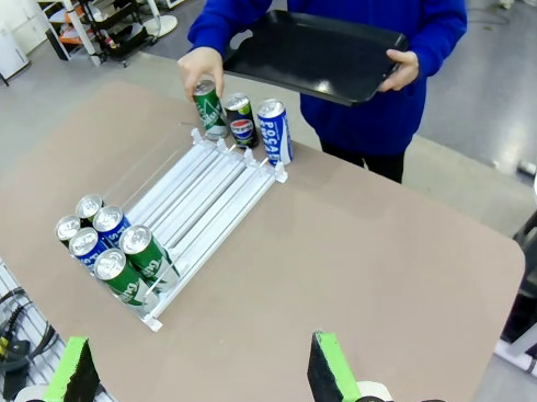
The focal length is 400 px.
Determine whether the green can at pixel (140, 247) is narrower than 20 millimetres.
no
